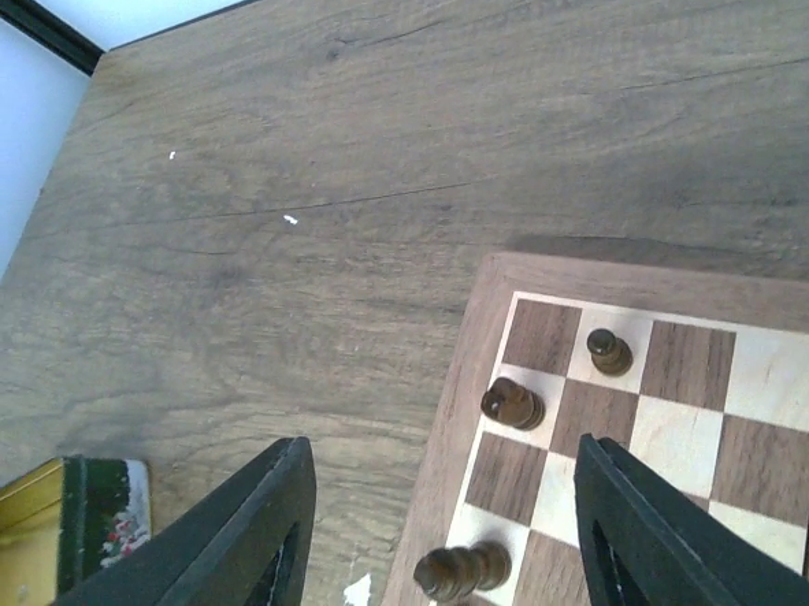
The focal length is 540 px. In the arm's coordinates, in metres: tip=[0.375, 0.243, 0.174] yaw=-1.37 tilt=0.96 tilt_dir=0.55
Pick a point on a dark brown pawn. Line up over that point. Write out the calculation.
Dark brown pawn: at (509, 404)
Where the gripper would land: (612, 504)
Offset right in the image ~ -0.021 m
Offset up in the image ~ 0.033 m
Image right, in the arm's axes = (cos(yaw), sin(yaw)) = (cos(-1.37), sin(-1.37)) = (0.199, -0.980)
Image up, in the arm's axes = (-sin(yaw), cos(yaw)) = (0.980, 0.199)
Move = offset right * image right + offset up * image up = -0.021 * (0.199, -0.980) + 0.033 * (0.980, 0.199) = (0.028, 0.027) m
Goal = tip + move = (0.375, 0.243) + (0.028, 0.027) = (0.403, 0.270) m
Length of the move = sqrt(0.028**2 + 0.027**2) = 0.039 m
Lined up already (within 0.02 m)? 0.039 >= 0.02, so no
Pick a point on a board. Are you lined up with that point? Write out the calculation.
Board: at (719, 400)
Where the gripper would land: (612, 504)
Offset right in the image ~ 0.049 m
Offset up in the image ~ 0.033 m
Image right, in the arm's axes = (cos(yaw), sin(yaw)) = (cos(-1.37), sin(-1.37)) = (0.199, -0.980)
Image up, in the arm's axes = (-sin(yaw), cos(yaw)) = (0.980, 0.199)
Move = offset right * image right + offset up * image up = 0.049 * (0.199, -0.980) + 0.033 * (0.980, 0.199) = (0.042, -0.041) m
Goal = tip + move = (0.375, 0.243) + (0.042, -0.041) = (0.417, 0.202) m
Length of the move = sqrt(0.042**2 + (-0.041)**2) = 0.059 m
Lined up (within 0.02 m)? 0.059 >= 0.02, so no
